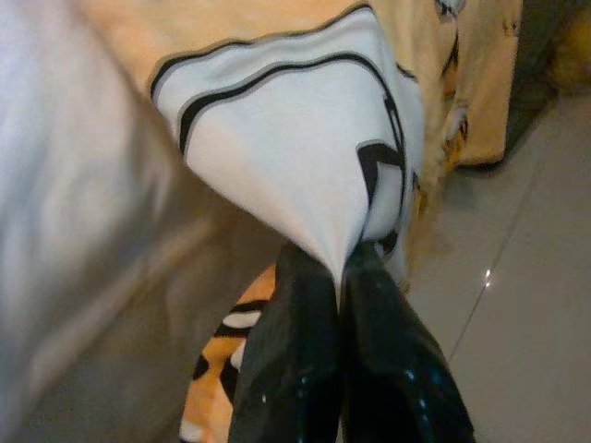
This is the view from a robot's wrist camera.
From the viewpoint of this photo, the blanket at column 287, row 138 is 4 inches away.
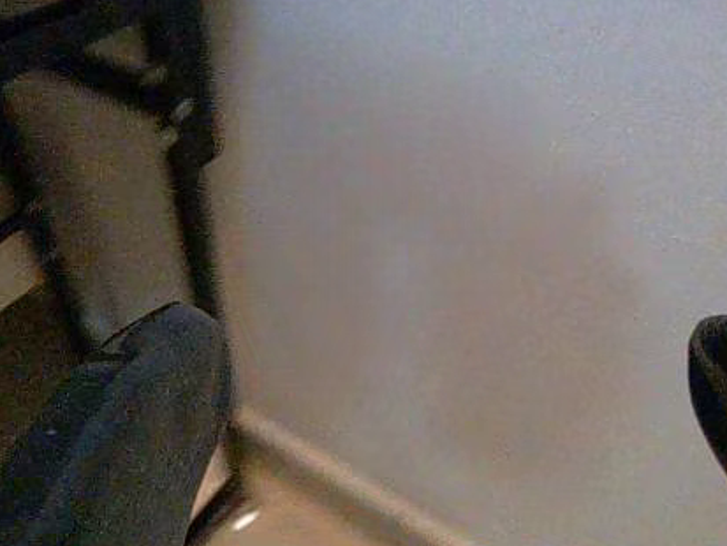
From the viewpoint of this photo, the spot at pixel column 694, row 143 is 14 inches away.
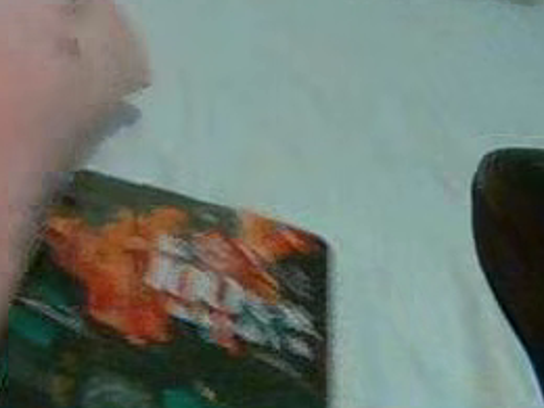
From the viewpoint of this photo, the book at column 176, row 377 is 14 inches away.
